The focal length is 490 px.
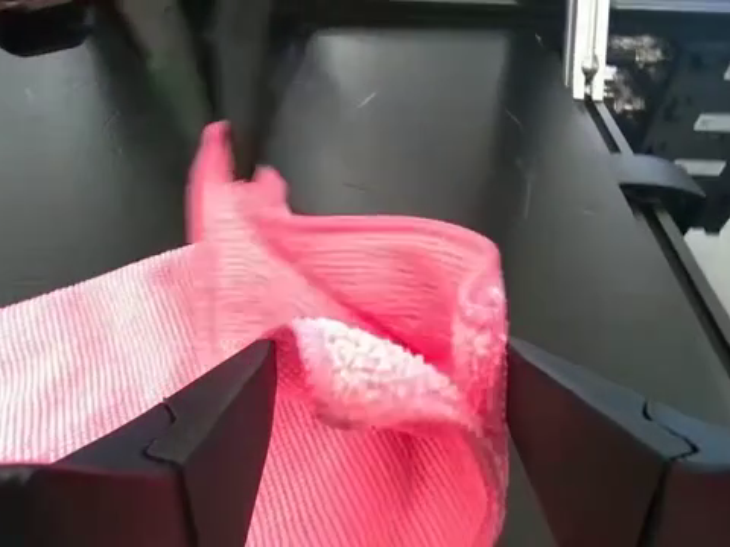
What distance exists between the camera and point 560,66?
326 mm

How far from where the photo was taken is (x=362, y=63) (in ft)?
1.063

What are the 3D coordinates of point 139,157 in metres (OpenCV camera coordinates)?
(-0.114, -0.059, 0.243)

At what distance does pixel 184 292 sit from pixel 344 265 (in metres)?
0.071

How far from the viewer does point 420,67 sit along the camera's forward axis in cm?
31.9

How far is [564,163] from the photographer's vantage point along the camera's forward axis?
24.3cm

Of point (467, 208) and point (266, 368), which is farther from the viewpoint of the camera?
point (467, 208)

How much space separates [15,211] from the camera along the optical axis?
0.694 feet

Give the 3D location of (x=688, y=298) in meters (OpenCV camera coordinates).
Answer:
(0.120, 0.009, 0.186)

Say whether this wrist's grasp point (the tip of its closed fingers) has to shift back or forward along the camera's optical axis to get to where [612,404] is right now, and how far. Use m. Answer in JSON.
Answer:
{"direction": "back", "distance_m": 0.035}

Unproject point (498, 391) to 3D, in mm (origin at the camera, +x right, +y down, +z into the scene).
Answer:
(28, 25, 105)

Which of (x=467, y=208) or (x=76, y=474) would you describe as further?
(x=467, y=208)

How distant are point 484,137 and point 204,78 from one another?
164mm

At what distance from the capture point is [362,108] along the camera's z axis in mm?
280

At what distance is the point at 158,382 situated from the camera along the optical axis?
149 mm

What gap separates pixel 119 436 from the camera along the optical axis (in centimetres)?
6.2

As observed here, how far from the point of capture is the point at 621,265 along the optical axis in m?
0.194

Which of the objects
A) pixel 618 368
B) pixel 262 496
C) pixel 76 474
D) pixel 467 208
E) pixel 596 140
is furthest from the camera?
pixel 596 140

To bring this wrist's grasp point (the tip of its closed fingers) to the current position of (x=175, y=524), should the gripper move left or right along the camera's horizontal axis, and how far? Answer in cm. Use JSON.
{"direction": "left", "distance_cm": 2.8}

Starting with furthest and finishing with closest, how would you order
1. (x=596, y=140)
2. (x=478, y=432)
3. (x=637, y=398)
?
(x=596, y=140) > (x=478, y=432) > (x=637, y=398)

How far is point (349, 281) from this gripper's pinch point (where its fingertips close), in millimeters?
30

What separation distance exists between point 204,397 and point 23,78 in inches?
13.23

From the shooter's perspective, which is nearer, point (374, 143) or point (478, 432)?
point (478, 432)

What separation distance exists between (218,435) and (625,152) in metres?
0.254

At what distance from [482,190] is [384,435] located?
0.432ft

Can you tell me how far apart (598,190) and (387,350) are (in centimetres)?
16.6

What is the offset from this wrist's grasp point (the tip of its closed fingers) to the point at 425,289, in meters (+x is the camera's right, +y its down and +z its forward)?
(0.010, -0.016, 0.017)
